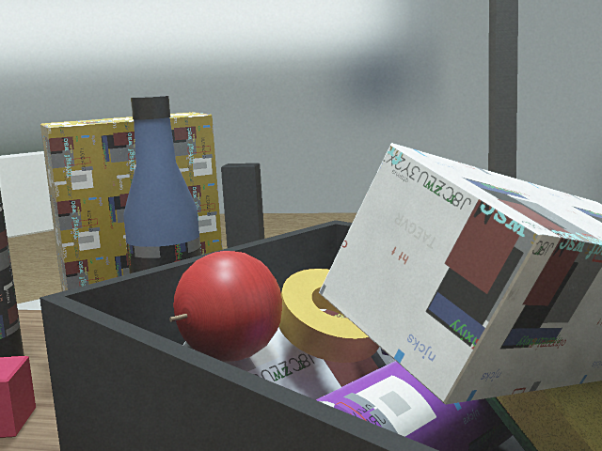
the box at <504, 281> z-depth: 25 centimetres
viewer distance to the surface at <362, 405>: 37 centimetres
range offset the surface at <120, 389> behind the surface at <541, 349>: 9 centimetres
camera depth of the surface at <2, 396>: 51 centimetres
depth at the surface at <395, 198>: 28 centimetres
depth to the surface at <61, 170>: 61 centimetres
